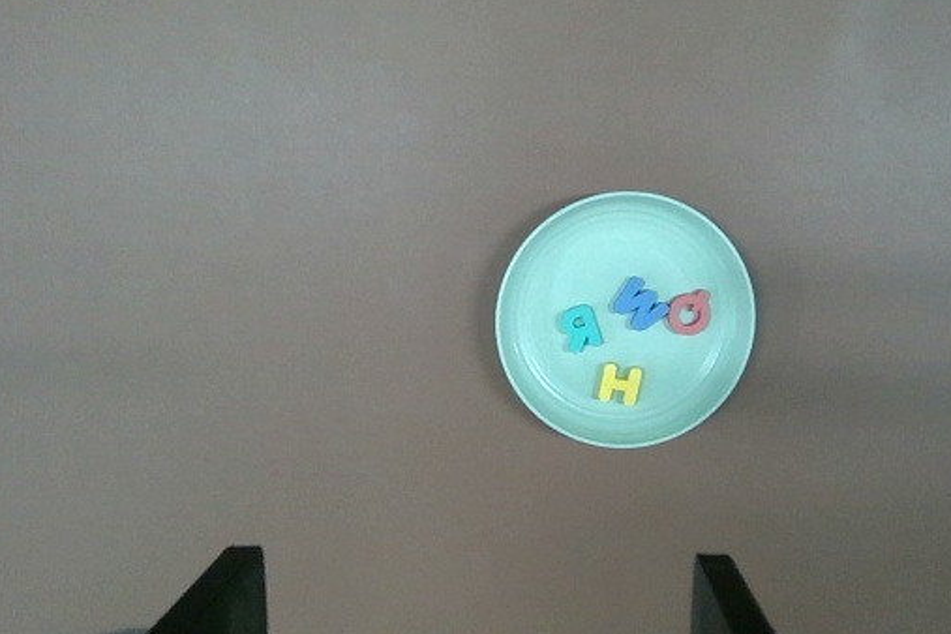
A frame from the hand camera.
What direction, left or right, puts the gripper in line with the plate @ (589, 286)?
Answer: right
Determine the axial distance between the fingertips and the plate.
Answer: 16.4 inches
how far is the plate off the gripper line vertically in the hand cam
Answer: 1.9 inches up
